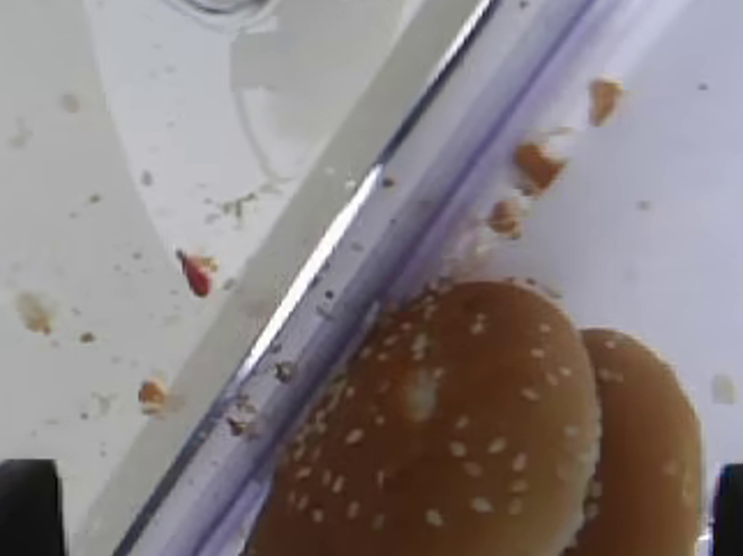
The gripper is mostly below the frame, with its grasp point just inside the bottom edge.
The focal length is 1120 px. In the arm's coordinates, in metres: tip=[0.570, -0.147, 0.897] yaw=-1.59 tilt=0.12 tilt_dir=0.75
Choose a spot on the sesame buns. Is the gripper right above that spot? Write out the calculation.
Sesame buns: at (464, 531)
Going straight down, the gripper lands at: (423, 298)
Gap right in the image ≈ 0.008 m
Gap up in the image ≈ -0.020 m
Image right, in the arm's axes = (cos(yaw), sin(yaw)) = (cos(-1.59), sin(-1.59)) = (-0.019, -1.000)
Image up, in the arm's axes = (-sin(yaw), cos(yaw)) = (1.000, -0.019)
Move = gap right × image right + gap up × image up = 0.008 × (-0.019, -1.000) + (-0.020) × (1.000, -0.019) = (-0.020, -0.008) m
Target = tip + move = (0.570, -0.147) + (-0.020, -0.008) = (0.550, -0.155) m
Length of the move = √((-0.020)² + (-0.008)²) = 0.022 m
Lined up (within 0.02 m)? 0.022 ≥ 0.02, so no
